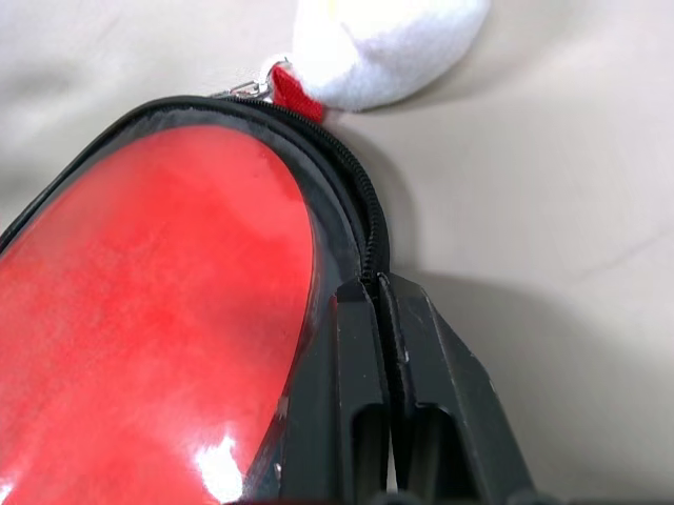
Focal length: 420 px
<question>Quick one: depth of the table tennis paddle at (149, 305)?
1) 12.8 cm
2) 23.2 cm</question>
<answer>1</answer>
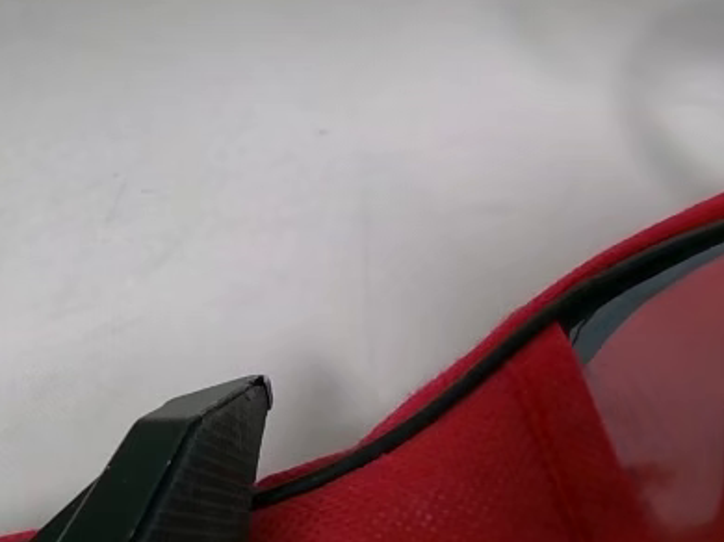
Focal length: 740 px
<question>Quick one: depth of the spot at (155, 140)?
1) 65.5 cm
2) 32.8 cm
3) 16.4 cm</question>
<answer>3</answer>
